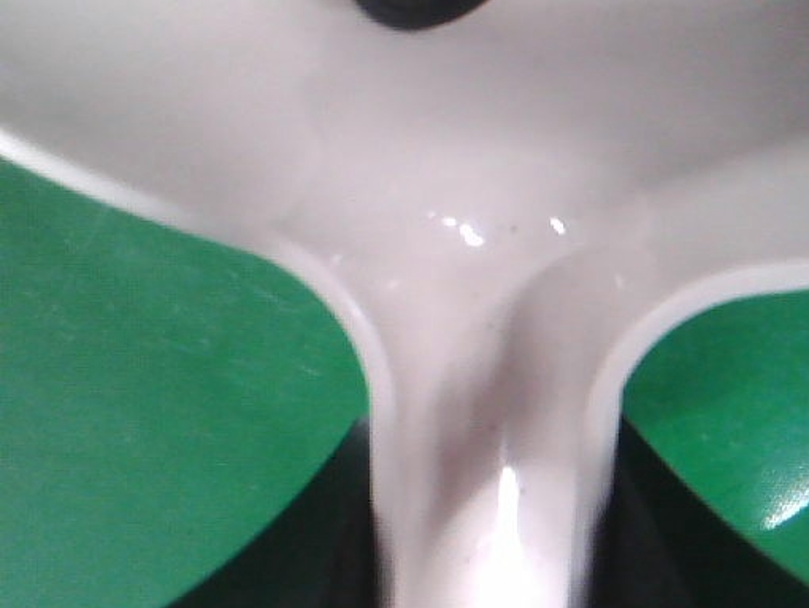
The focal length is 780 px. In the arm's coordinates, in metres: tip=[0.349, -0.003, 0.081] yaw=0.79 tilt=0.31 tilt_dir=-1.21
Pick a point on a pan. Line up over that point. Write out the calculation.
Pan: pixel (478, 162)
Where the gripper would land: (486, 465)
Offset right in the image ≈ -0.006 m
Offset up in the image ≈ 0.039 m
Image right, in the arm's axes = (cos(yaw), sin(yaw)) = (cos(0.79), sin(0.79)) = (0.704, 0.710)
Image up, in the arm's axes = (-sin(yaw), cos(yaw)) = (-0.710, 0.704)
Move = offset right × image right + offset up × image up = -0.006 × (0.704, 0.710) + 0.039 × (-0.710, 0.704) = (-0.032, 0.023) m
Goal = tip + move = (0.349, -0.003) + (-0.032, 0.023) = (0.317, 0.020) m
Distance to move = √((-0.032)² + 0.023²) = 0.039 m
Lined up before moving (within 0.02 m)? 0.039 ≥ 0.02, so no
